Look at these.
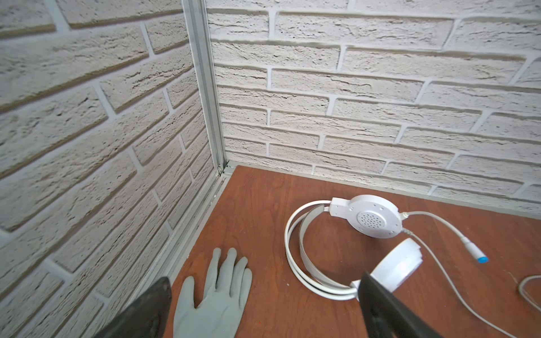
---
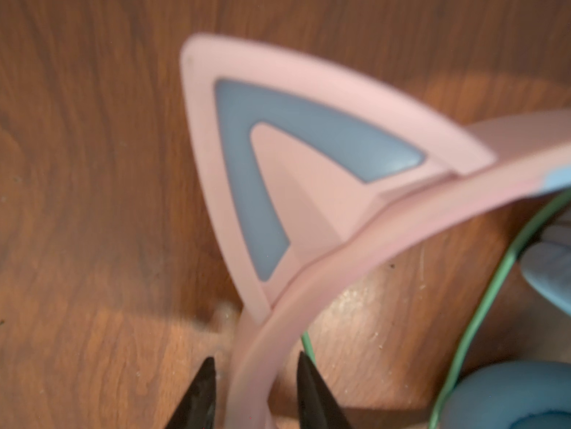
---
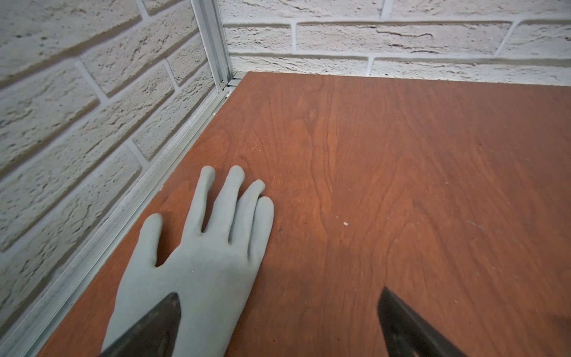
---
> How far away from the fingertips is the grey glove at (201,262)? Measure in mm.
83mm
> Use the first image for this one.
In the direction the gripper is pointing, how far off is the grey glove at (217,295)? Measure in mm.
133mm
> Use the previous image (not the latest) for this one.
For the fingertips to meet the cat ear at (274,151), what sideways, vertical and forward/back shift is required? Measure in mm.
right by 4mm, up by 77mm, back by 6mm
